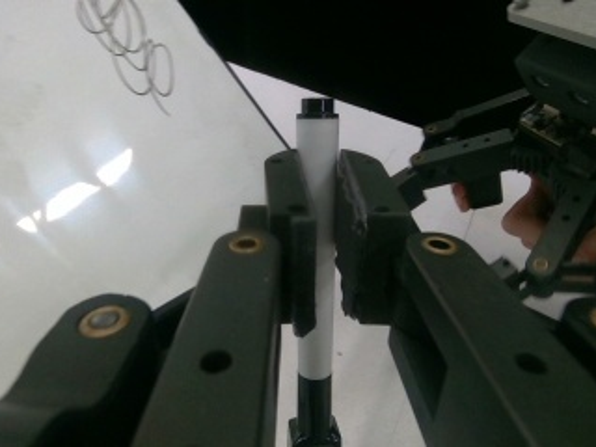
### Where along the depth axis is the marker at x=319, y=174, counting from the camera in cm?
It's about 10.7 centimeters away.

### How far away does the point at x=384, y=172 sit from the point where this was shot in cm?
The camera is 10.1 centimeters from the point at x=384, y=172.

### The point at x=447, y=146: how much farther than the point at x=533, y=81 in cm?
3.0 centimeters.

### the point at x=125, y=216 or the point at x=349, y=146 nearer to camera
The point at x=125, y=216 is closer.

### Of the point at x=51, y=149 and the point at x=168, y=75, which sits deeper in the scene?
The point at x=168, y=75 is deeper.

